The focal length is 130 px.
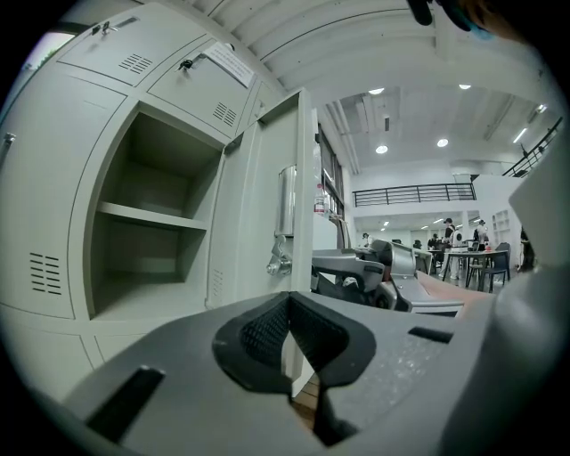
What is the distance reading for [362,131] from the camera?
3.874 metres

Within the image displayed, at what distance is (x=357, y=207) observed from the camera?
5.757 metres

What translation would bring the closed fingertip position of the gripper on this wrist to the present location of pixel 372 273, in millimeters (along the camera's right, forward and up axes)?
(91, 24, 1)

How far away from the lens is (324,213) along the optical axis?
2.658ft

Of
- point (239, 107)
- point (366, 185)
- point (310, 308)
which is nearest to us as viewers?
point (310, 308)

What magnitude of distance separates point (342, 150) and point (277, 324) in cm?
591.7

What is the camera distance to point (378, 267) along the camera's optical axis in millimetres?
131

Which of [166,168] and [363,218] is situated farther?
[363,218]

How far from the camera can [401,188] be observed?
466.0 centimetres

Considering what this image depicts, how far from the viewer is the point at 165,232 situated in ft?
1.568

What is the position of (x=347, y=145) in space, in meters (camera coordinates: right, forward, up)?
(2.440, 4.557, 3.252)

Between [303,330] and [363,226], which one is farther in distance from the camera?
[363,226]

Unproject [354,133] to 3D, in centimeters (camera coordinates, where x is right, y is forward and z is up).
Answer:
(250.9, 405.0, 350.0)

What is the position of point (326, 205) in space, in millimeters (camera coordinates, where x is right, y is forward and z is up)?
(262, 843, 146)

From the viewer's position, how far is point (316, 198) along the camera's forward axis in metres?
0.811

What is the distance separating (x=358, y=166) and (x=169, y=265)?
7.116m

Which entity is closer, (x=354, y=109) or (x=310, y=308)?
(x=310, y=308)

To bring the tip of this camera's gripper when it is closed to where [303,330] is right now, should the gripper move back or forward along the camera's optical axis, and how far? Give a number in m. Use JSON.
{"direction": "back", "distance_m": 0.025}

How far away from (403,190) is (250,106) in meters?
6.807

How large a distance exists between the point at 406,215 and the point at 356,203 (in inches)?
90.41

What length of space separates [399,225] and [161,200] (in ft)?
23.433

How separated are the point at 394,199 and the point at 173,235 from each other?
6.942m

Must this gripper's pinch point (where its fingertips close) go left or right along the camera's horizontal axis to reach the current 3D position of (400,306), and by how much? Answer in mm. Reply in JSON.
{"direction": "right", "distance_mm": 84}

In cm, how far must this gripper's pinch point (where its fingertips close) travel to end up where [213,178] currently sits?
40.0

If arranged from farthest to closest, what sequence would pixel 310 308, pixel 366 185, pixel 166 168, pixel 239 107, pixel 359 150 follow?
pixel 366 185, pixel 359 150, pixel 166 168, pixel 239 107, pixel 310 308

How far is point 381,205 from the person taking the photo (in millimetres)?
5182

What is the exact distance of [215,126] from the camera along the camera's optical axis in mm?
284
